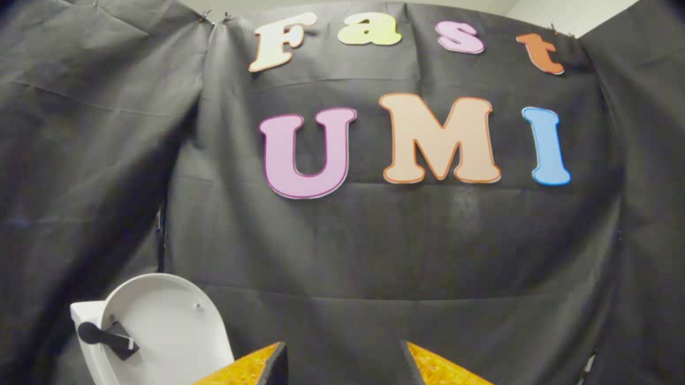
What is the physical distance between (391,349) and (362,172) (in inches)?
21.95

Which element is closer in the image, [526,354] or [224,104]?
[526,354]

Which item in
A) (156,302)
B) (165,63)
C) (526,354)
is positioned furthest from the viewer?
(165,63)

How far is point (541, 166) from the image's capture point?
72.0 cm

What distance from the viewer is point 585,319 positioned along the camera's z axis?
0.584 meters

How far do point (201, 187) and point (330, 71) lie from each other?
576mm

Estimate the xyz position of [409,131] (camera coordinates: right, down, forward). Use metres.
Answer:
(0.179, -0.196, 0.760)

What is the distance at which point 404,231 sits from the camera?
72.8 centimetres

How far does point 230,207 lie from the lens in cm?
82.4

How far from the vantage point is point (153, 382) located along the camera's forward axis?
362 mm

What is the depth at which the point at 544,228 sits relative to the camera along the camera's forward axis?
684 mm

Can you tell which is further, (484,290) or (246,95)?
(246,95)

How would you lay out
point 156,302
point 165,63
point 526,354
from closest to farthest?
point 156,302, point 526,354, point 165,63

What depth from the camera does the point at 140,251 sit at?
2.328ft

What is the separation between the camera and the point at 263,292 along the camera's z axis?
74.7cm

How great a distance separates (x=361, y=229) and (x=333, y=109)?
1.306ft

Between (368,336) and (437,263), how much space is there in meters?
0.297

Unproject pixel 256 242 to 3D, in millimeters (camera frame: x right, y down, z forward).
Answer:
(-245, 157, 786)

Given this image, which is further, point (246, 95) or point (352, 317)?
point (246, 95)

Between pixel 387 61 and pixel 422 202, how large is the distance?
0.525 meters

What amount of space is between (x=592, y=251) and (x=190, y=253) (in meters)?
1.284

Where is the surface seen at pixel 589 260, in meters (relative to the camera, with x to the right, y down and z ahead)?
(0.786, 0.210, 0.648)

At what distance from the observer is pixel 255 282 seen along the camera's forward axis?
2.484ft
